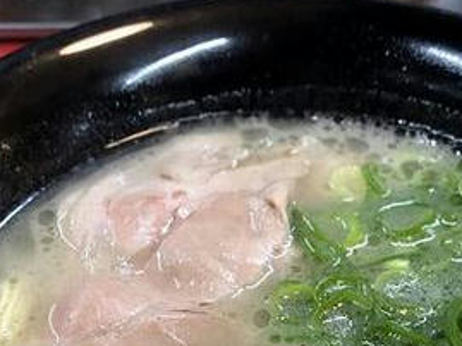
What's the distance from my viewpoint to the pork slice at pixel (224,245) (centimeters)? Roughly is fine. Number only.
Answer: 39
